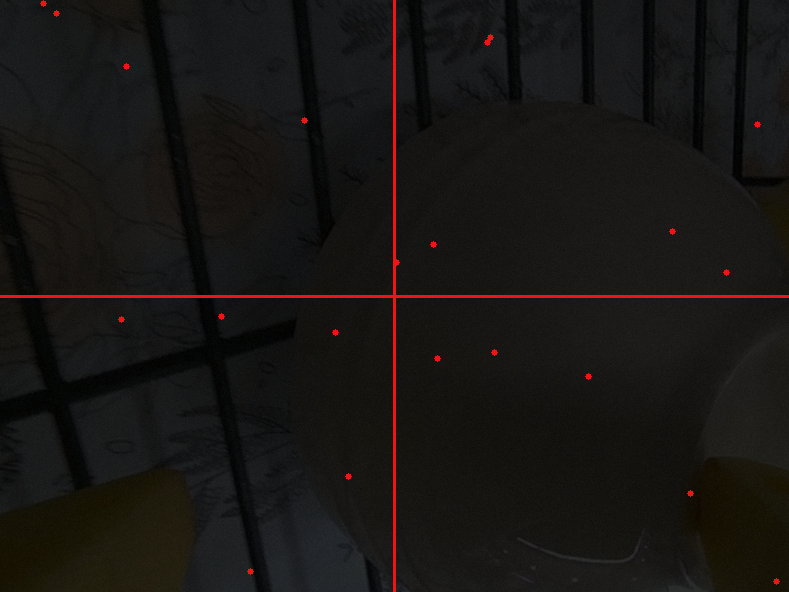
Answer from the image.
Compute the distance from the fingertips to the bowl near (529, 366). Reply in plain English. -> The distance separating the bowl near (529, 366) from the fingertips is 25 mm.
